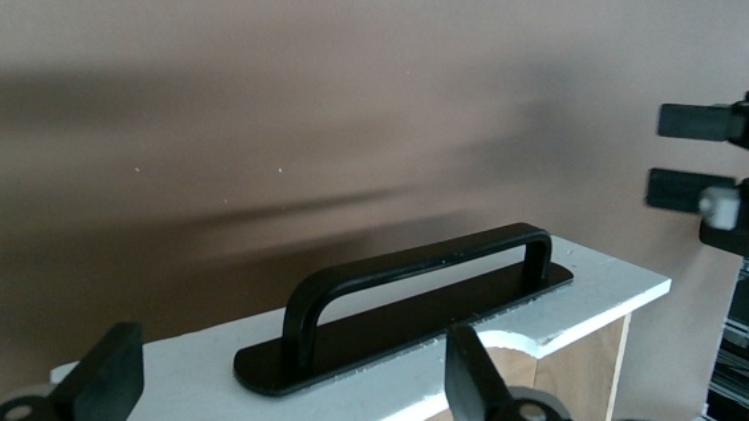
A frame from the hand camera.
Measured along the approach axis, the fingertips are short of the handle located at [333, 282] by 6 centimetres.
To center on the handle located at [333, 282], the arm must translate right.
